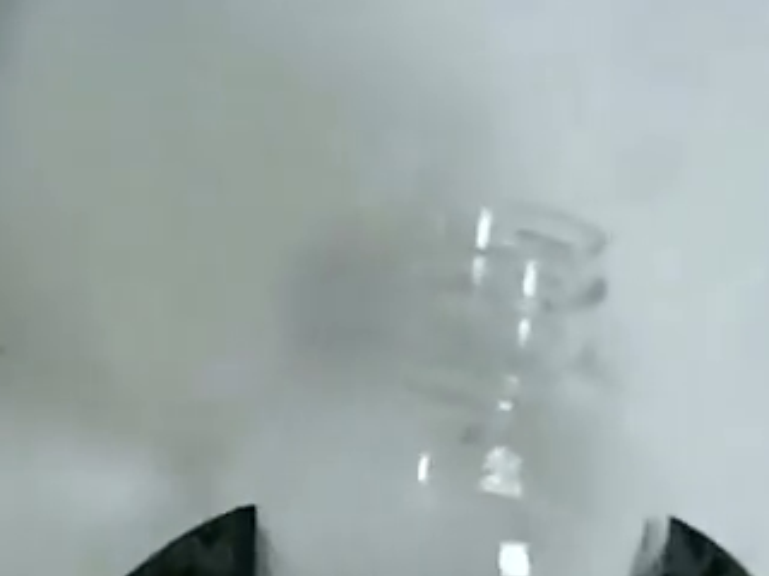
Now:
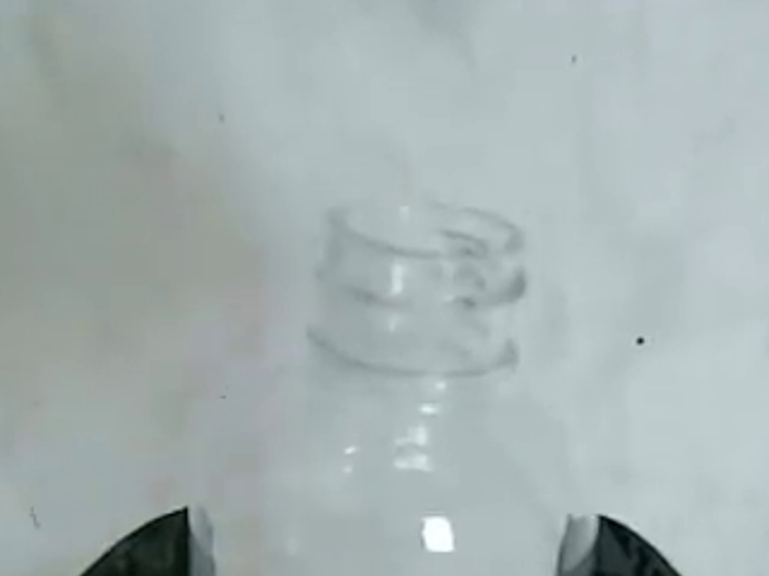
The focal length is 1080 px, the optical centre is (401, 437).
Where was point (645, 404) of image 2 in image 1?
out of view
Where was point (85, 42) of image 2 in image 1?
out of view
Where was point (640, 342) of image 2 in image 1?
out of view
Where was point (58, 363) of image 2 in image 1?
out of view
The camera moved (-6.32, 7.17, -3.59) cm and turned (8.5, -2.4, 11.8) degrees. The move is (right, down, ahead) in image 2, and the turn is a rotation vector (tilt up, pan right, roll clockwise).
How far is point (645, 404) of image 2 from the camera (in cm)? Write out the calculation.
Match in image 1: out of view, so can't triangulate
Depth by eye ≈ 18.1 cm
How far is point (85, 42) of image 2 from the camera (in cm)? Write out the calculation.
Match in image 1: out of view, so can't triangulate
Depth by eye ≈ 16.6 cm
